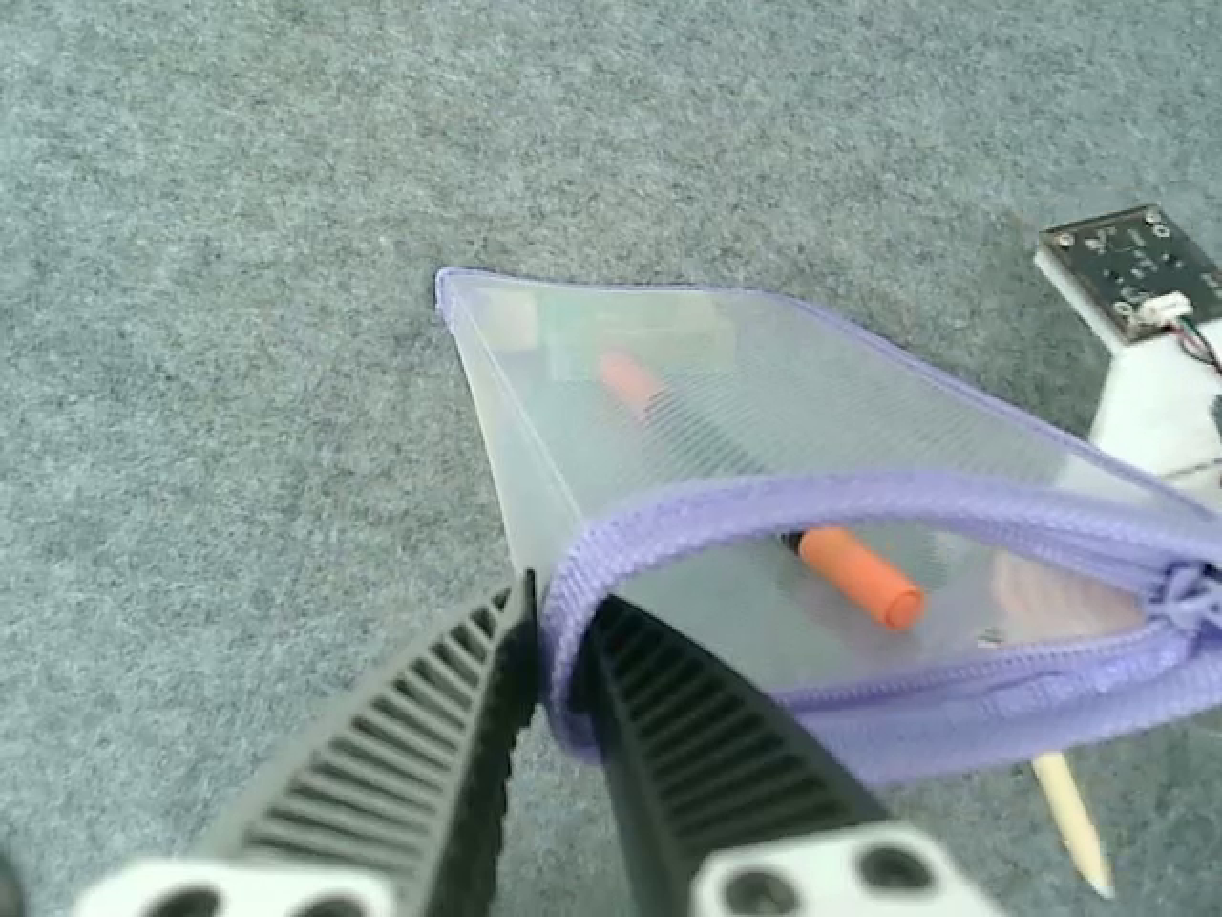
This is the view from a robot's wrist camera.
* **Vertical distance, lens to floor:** 295 mm
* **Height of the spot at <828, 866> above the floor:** 221 mm
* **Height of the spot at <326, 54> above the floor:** 0 mm
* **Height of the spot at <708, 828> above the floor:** 210 mm
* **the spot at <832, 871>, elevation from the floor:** 221 mm
